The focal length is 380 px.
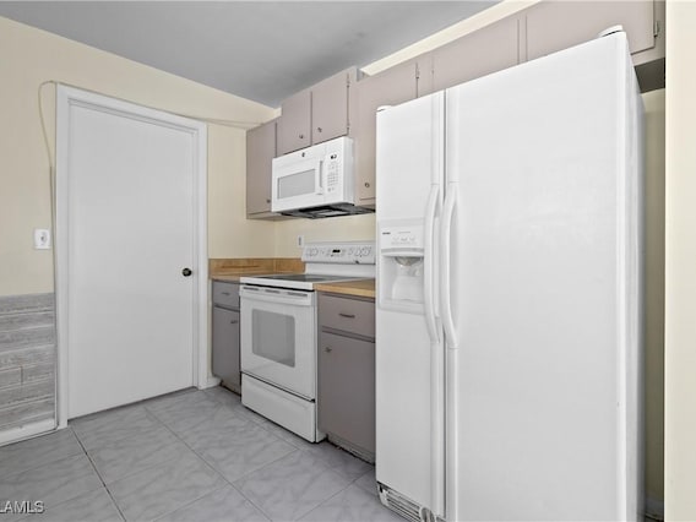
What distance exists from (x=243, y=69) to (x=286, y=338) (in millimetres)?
1960

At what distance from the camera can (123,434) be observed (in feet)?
7.61

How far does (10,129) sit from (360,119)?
204 centimetres

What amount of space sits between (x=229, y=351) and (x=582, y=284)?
2485 mm

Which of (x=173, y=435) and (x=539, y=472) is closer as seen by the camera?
(x=539, y=472)

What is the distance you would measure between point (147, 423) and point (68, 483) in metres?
0.64

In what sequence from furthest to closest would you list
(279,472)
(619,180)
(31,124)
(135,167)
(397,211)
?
(135,167) > (31,124) > (279,472) > (397,211) > (619,180)

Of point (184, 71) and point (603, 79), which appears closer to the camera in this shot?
point (603, 79)

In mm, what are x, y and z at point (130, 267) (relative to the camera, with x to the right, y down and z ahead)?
(-1571, 49, 2760)

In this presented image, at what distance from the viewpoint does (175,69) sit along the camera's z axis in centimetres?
279

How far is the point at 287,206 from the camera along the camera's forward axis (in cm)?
274

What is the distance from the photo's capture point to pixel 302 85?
3.02 meters

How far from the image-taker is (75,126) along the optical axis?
2.49 metres

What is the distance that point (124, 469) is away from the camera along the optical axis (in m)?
1.94

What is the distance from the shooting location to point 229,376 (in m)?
2.92

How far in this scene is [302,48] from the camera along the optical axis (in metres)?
2.46

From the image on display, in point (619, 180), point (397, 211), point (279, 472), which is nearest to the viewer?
point (619, 180)

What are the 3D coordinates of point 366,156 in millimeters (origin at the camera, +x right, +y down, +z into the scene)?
(117, -637, 2308)

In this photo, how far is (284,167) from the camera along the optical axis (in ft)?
9.06

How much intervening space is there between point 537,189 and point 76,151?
9.05 ft

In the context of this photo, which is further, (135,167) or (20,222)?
(135,167)

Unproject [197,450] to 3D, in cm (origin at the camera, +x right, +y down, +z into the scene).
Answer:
(-84, 106, 213)

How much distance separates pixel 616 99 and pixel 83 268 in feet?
9.76
